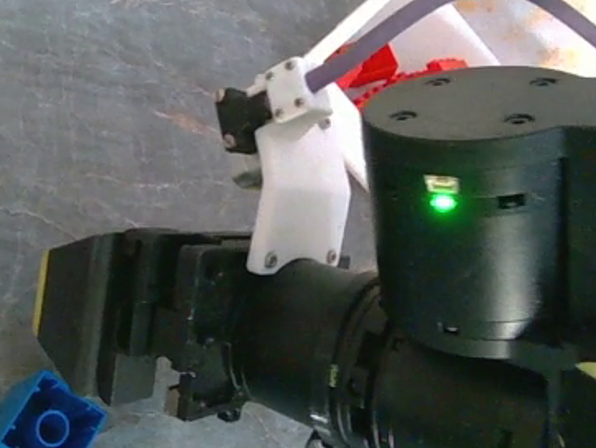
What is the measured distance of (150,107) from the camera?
0.386 meters

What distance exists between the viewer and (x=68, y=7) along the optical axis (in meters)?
0.372

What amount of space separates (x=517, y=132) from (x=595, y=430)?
6.9cm

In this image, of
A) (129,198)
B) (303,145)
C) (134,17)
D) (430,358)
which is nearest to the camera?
(430,358)

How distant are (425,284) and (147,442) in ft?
0.652

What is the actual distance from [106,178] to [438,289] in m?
0.234

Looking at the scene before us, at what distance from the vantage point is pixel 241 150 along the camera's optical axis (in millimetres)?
243

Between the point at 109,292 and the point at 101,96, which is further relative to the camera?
the point at 101,96

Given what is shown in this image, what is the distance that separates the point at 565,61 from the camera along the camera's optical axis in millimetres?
768

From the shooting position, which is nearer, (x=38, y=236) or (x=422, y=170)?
(x=422, y=170)

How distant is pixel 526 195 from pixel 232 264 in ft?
0.350

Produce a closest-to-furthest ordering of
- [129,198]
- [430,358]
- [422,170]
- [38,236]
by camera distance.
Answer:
1. [422,170]
2. [430,358]
3. [38,236]
4. [129,198]

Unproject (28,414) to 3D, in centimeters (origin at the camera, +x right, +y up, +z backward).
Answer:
(-10.4, -7.4, -24.9)

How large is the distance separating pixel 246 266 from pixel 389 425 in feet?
0.229

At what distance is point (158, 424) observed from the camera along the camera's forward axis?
12.48 inches

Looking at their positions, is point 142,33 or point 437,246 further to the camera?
point 142,33

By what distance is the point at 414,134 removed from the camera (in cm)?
15.0

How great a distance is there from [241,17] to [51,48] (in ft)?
0.554

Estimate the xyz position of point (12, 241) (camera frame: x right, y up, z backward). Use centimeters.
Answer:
(-13.6, -0.9, -29.9)

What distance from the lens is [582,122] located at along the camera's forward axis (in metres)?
0.142

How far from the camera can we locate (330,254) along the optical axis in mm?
254

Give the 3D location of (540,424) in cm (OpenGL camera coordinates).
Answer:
(5.9, -4.8, -16.9)

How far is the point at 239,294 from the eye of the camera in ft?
0.743
